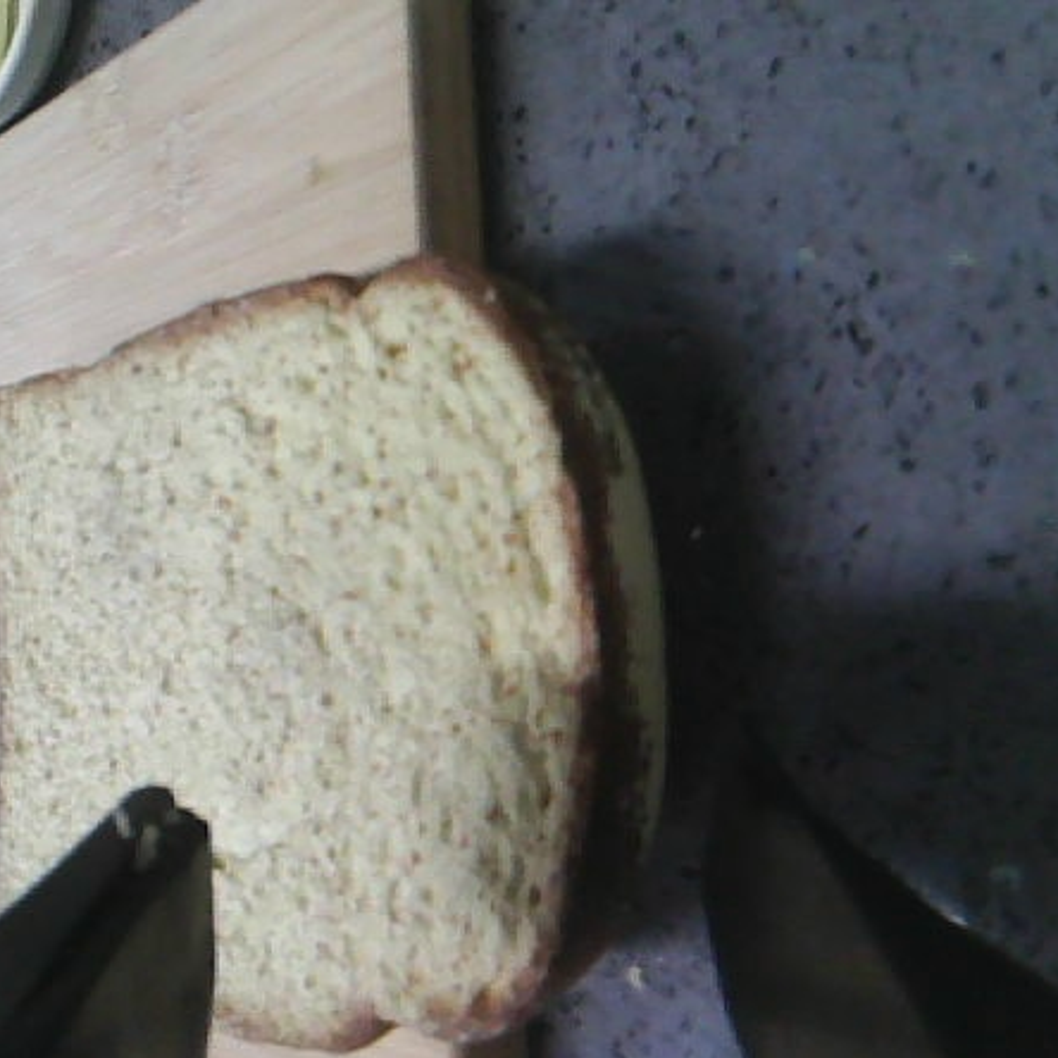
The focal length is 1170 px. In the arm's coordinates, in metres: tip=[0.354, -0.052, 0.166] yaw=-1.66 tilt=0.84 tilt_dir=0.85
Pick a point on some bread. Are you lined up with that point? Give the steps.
Bread: at (325, 570)
Going straight down, the gripper lands at: (616, 831)
Error right in the picture: about -0.045 m
Error up in the picture: about 0.033 m
Picture right, in the arm's axes = (cos(yaw), sin(yaw)) = (cos(-1.66), sin(-1.66)) = (-0.089, -0.996)
Picture up, in the arm's axes = (-sin(yaw), cos(yaw)) = (0.996, -0.089)
Move = error right * picture right + error up * picture up = -0.045 * (-0.089, -0.996) + 0.033 * (0.996, -0.089) = (0.037, 0.042) m
New position = tip + move = (0.354, -0.052) + (0.037, 0.042) = (0.391, -0.010) m
Length of the move = sqrt(0.037^2 + 0.042^2) = 0.056 m
Lined up (within 0.02 m)? 0.056 >= 0.02, so no
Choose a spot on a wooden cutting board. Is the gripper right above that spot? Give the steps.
Wooden cutting board: at (272, 141)
Going straight down, the gripper lands at: (616, 831)
Error right in the picture: about -0.074 m
Error up in the picture: about 0.111 m
Picture right, in the arm's axes = (cos(yaw), sin(yaw)) = (cos(-1.66), sin(-1.66)) = (-0.089, -0.996)
Picture up, in the arm's axes = (-sin(yaw), cos(yaw)) = (0.996, -0.089)
Move = error right * picture right + error up * picture up = -0.074 * (-0.089, -0.996) + 0.111 * (0.996, -0.089) = (0.117, 0.064) m
New position = tip + move = (0.354, -0.052) + (0.117, 0.064) = (0.471, 0.012) m
Length of the move = sqrt(0.117^2 + 0.064^2) = 0.133 m
Lined up (within 0.02 m)? 0.133 >= 0.02, so no
